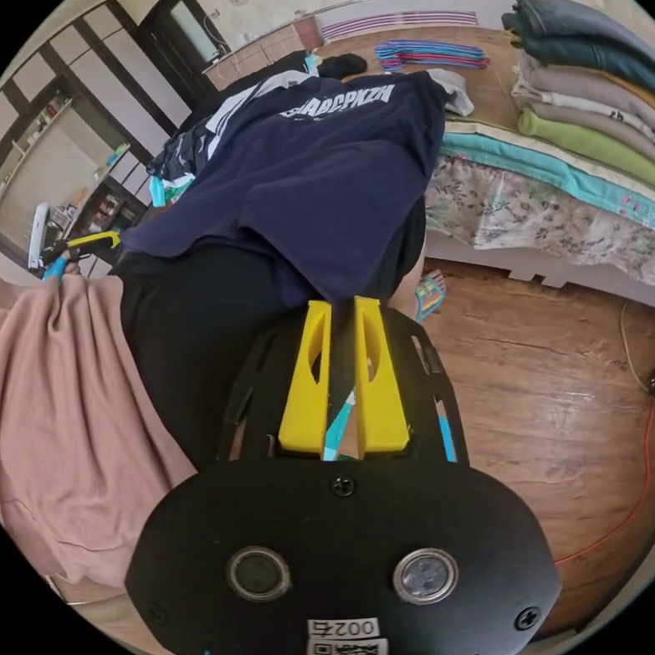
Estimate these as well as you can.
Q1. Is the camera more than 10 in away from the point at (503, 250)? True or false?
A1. True.

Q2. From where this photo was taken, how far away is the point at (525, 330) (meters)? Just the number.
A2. 0.702

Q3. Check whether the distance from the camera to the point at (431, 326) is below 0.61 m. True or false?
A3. False.

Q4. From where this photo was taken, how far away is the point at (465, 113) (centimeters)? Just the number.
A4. 29.8

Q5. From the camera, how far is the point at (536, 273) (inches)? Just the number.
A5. 25.6

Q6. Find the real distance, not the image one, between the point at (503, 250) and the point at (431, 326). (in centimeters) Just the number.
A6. 38.9

